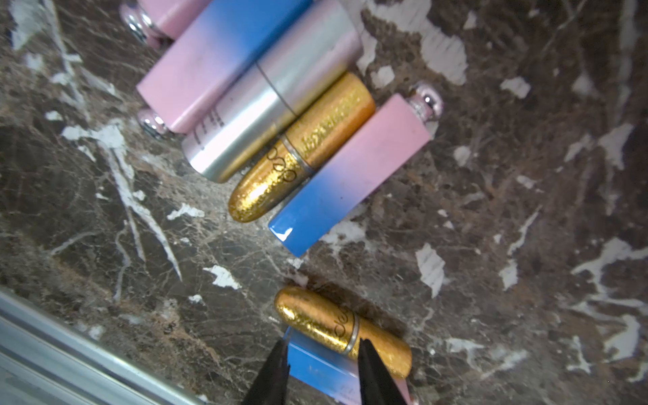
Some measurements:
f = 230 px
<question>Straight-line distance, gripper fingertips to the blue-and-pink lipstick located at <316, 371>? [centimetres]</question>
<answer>My estimate: 3.3 centimetres.</answer>
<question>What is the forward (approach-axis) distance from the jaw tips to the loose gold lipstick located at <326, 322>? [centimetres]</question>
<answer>Roughly 1.1 centimetres.</answer>
